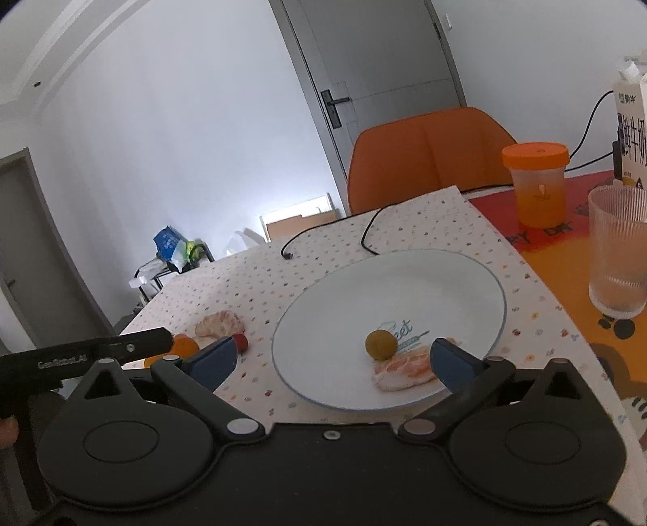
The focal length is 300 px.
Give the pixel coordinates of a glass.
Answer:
[617,259]

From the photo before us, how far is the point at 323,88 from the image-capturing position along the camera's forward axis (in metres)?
1.511

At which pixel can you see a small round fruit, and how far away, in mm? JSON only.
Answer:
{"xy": [380, 344], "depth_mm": 247}

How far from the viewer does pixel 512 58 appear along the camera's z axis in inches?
31.20

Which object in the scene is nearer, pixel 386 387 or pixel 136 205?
pixel 386 387

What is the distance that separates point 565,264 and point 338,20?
176.4 centimetres

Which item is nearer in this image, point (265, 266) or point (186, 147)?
point (265, 266)

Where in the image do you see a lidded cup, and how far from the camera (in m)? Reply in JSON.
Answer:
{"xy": [536, 184], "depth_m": 0.322}

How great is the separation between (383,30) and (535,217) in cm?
160.4

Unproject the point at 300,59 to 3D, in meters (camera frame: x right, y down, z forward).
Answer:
(-0.186, -1.196, 1.427)

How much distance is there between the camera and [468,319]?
240mm

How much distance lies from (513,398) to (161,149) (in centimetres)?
222.6

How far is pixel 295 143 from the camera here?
1.681m

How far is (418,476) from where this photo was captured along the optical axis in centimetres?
4.2

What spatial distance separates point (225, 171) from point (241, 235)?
1.413ft

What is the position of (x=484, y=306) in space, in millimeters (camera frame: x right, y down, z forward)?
(128, 32, 231)

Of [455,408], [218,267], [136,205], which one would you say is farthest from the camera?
[136,205]

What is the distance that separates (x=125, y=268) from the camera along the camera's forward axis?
7.173 feet

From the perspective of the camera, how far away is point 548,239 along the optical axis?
326mm

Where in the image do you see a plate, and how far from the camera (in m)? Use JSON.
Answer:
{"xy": [465, 283], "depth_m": 0.269}

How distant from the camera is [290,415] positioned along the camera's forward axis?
0.233m
